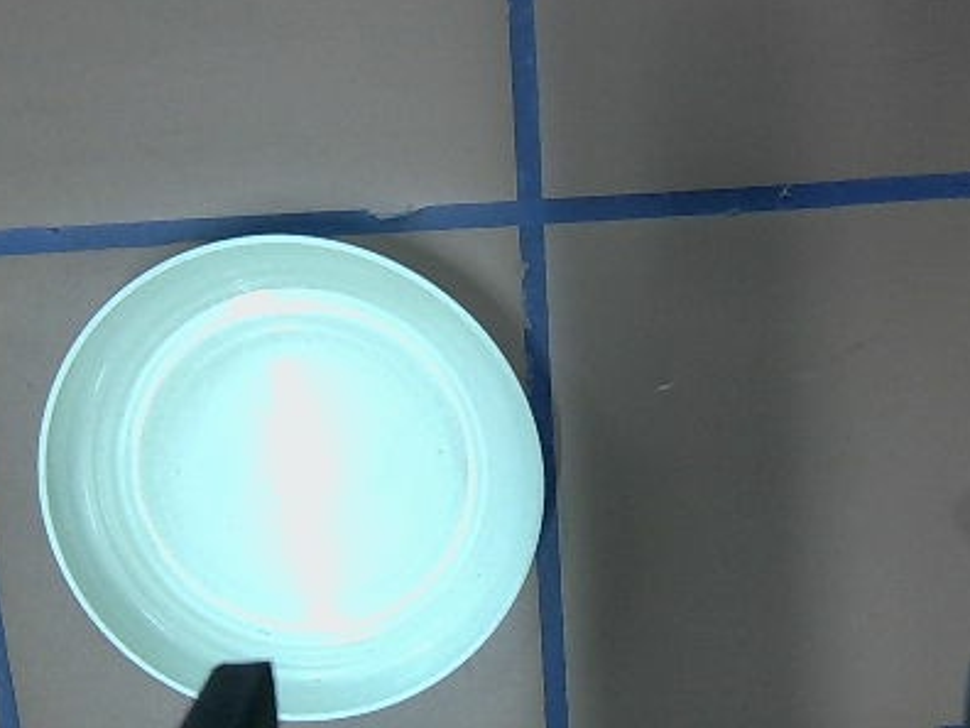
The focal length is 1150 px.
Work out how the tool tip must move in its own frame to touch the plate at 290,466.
Left 11.9 cm / down 4.7 cm / forward 30.2 cm.
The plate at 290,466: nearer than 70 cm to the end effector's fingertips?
Yes.
